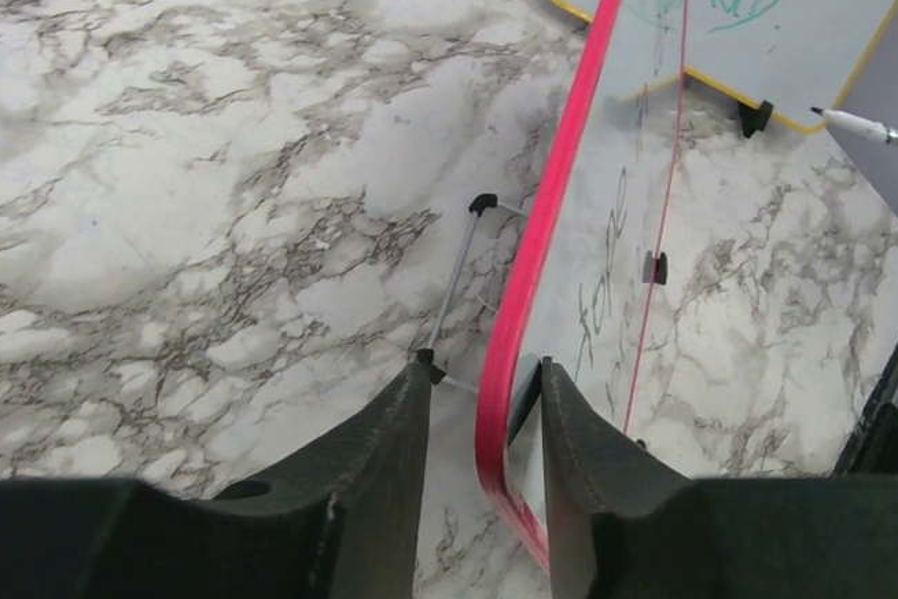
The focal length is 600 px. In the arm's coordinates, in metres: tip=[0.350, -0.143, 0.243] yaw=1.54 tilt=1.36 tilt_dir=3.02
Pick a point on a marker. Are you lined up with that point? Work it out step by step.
Marker: pixel (872, 129)
Going straight down, the gripper lands at: (483, 376)
Gap right in the picture ~ 0.248 m
Gap up in the picture ~ 0.193 m
Picture right, in the arm's axes = (cos(yaw), sin(yaw)) = (cos(1.54), sin(1.54)) = (0.031, 1.000)
Picture up, in the arm's axes = (-sin(yaw), cos(yaw)) = (-1.000, 0.031)
Move = gap right * picture right + gap up * picture up = 0.248 * (0.031, 1.000) + 0.193 * (-1.000, 0.031) = (-0.185, 0.254) m
New position = tip + move = (0.350, -0.143) + (-0.185, 0.254) = (0.165, 0.111) m
Length of the move = sqrt((-0.185)**2 + 0.254**2) = 0.314 m
Lined up (within 0.02 m)? 0.314 >= 0.02, so no
